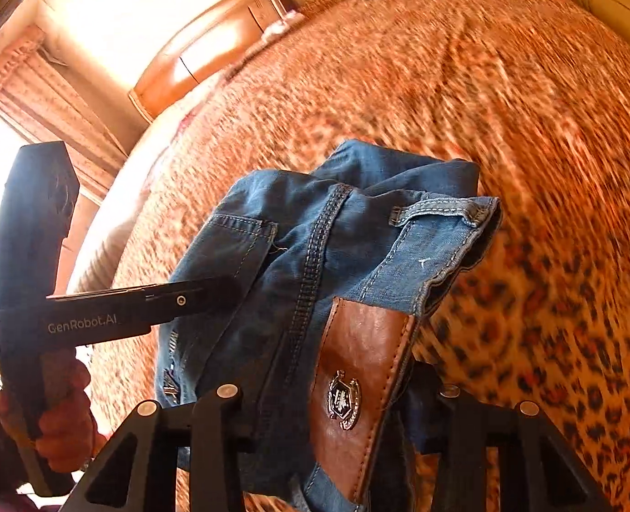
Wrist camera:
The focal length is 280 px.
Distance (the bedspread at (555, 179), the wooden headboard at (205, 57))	2150 millimetres.
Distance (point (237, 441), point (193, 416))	15 millimetres.
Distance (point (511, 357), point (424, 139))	221 millimetres.
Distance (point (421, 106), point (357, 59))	232 millimetres.
